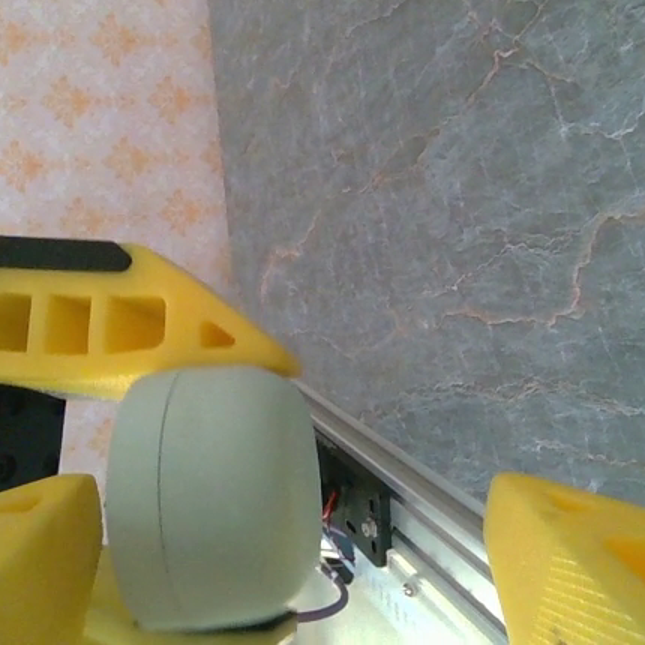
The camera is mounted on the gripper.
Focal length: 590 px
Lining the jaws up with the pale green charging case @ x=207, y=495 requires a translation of 1.2 cm left and 0.9 cm up.
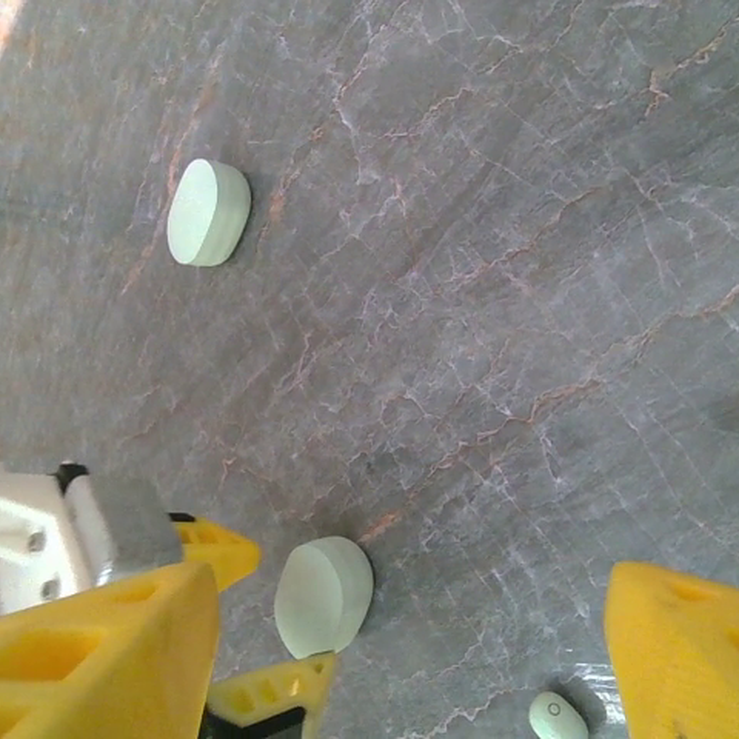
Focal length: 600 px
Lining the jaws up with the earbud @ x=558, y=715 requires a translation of 5.2 cm right and 12.9 cm down.
